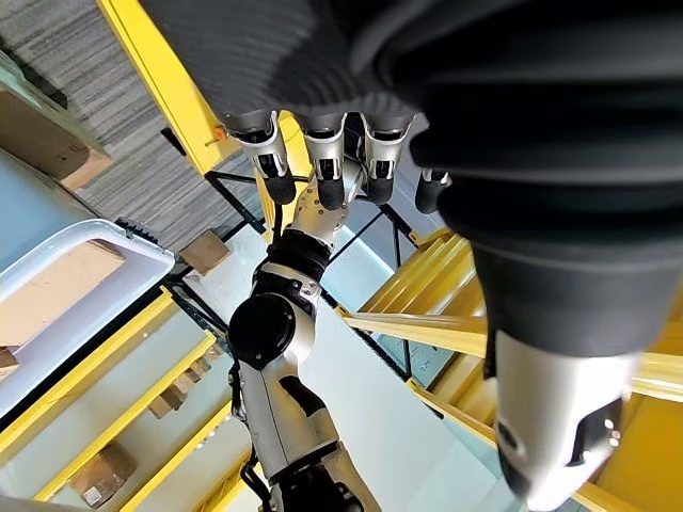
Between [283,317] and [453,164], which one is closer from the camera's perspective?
[453,164]

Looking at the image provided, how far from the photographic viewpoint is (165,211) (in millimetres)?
1798

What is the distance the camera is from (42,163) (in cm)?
76.9

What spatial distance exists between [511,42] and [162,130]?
5.064 ft

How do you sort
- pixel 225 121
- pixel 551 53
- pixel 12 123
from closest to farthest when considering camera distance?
pixel 551 53
pixel 225 121
pixel 12 123

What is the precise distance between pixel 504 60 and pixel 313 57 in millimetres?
41

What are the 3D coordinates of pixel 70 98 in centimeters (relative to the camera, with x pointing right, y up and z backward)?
(-75.3, 48.2, -90.4)

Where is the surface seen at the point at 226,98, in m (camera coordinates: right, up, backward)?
(-0.035, 0.052, -0.097)

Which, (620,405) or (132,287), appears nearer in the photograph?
(620,405)

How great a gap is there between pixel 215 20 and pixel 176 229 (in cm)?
229.7

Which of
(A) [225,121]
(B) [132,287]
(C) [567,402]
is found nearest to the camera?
(C) [567,402]

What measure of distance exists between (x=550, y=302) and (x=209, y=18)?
8.8cm

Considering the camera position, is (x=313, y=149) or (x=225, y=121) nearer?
(x=225, y=121)

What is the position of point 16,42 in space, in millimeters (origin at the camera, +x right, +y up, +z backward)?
(-714, 504, -701)

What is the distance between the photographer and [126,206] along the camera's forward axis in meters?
1.486

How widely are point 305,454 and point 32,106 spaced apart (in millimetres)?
876

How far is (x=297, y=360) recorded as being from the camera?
0.352 meters

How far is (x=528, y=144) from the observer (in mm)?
50

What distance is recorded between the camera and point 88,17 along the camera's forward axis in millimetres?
777

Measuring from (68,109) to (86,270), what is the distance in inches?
20.13

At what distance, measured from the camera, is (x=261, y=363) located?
1.098 ft

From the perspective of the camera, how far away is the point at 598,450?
7.7 centimetres

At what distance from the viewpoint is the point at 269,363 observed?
0.335 metres
